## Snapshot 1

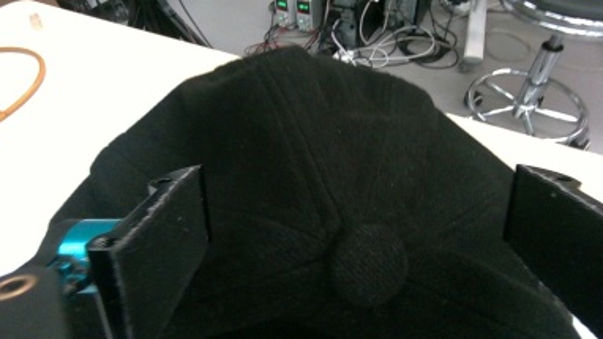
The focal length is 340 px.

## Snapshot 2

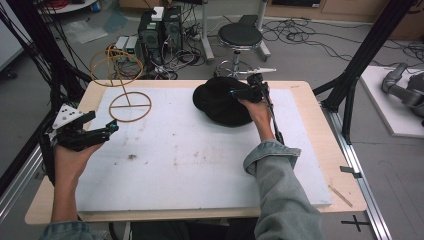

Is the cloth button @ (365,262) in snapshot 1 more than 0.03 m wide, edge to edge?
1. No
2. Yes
1

